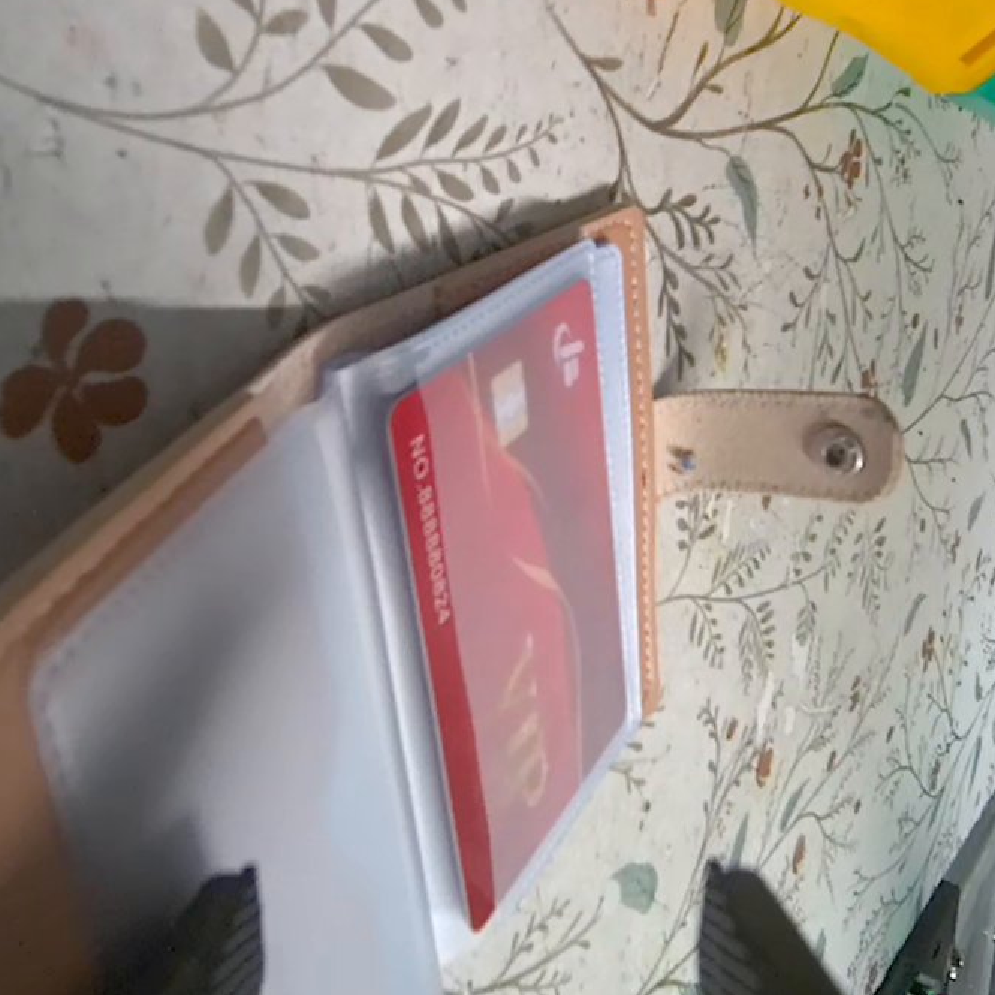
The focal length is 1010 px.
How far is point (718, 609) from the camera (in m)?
0.249
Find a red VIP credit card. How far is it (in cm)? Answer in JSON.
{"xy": [498, 425], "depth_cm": 14.8}
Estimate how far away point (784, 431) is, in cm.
20.2
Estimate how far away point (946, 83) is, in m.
0.242
